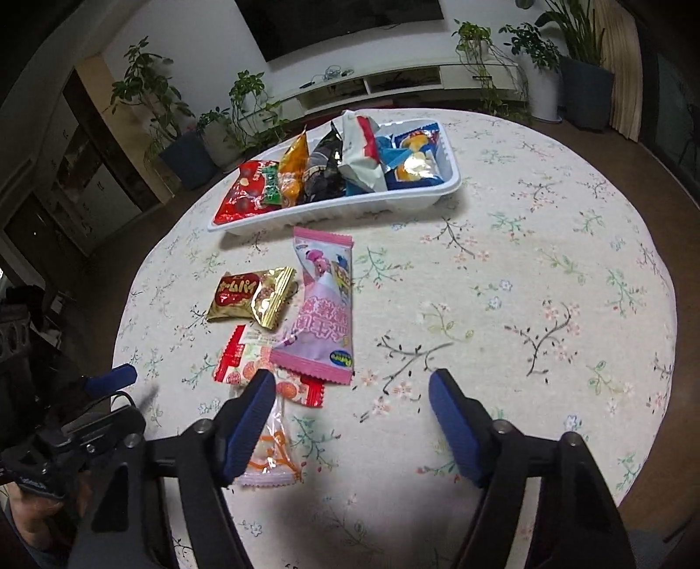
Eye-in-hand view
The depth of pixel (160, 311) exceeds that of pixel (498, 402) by 14.6 cm.
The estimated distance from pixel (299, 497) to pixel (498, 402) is 12.1 cm.
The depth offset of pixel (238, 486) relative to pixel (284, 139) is -157.2 cm.
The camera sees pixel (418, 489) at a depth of 10.8 cm.
